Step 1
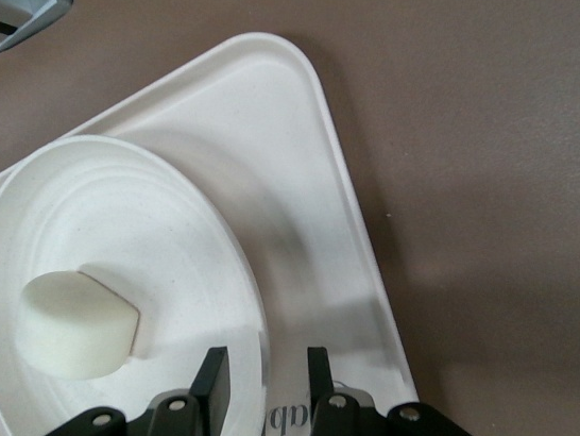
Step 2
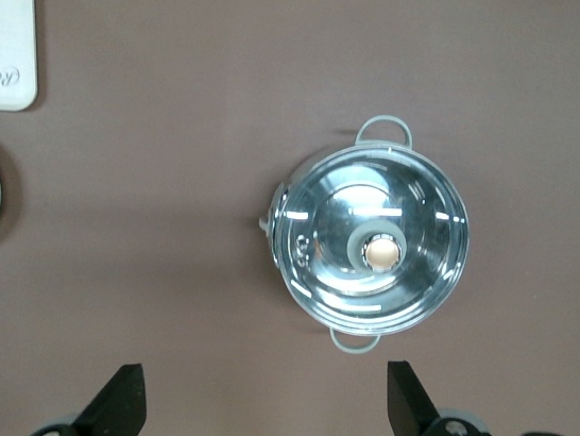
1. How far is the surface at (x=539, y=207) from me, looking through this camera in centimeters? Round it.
About 64 cm
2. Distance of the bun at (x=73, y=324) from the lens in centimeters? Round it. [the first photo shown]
About 20 cm
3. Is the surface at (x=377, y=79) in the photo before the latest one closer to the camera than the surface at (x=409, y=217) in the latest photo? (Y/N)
Y
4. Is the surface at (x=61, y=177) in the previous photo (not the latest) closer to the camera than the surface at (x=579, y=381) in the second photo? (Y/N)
Y
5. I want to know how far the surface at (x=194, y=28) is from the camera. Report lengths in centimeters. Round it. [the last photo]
About 59 cm
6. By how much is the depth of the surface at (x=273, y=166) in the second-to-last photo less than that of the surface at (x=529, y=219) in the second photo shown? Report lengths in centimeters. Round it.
46 cm
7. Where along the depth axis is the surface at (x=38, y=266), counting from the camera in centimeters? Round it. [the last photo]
About 64 cm
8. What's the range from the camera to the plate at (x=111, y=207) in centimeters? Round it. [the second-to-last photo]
About 22 cm
